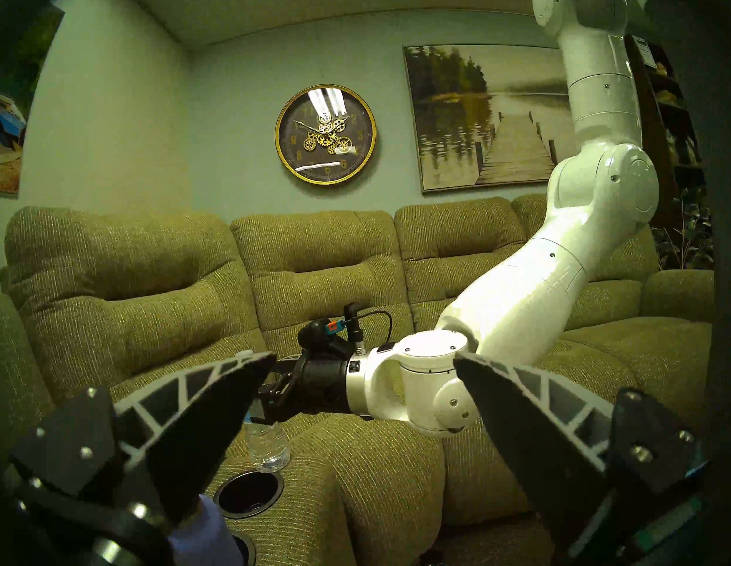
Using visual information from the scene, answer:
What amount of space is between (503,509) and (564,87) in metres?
2.212

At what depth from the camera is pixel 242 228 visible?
43.64 inches

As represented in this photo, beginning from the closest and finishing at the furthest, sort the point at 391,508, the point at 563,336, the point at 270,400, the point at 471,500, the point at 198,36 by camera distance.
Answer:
the point at 270,400
the point at 391,508
the point at 471,500
the point at 563,336
the point at 198,36

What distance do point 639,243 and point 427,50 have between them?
5.274ft

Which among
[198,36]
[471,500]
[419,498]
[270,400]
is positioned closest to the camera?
[270,400]

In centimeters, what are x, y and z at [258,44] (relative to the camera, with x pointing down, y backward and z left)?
(-155.7, -161.3, 70.2)

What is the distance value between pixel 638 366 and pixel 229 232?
1.448m

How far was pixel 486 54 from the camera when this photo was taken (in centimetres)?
152.1

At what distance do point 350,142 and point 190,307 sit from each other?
128.9 centimetres

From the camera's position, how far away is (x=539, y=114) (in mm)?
1552

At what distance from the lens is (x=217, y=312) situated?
0.867 meters

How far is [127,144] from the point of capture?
1170mm

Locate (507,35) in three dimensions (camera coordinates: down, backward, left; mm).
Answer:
(-1585, -1511, -914)

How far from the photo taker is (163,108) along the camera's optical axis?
1.429 m

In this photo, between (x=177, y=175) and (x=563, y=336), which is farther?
(x=177, y=175)

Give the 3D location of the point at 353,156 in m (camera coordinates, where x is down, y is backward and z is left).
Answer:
(-0.741, -1.635, 0.070)

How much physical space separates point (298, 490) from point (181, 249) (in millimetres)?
777

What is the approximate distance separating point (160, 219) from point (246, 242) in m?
0.321

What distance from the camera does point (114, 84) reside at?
102.7cm

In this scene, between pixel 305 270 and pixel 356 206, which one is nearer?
pixel 305 270

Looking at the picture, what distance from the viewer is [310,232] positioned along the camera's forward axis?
1181 millimetres

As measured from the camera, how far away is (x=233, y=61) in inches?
64.12

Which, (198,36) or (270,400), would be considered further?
(198,36)
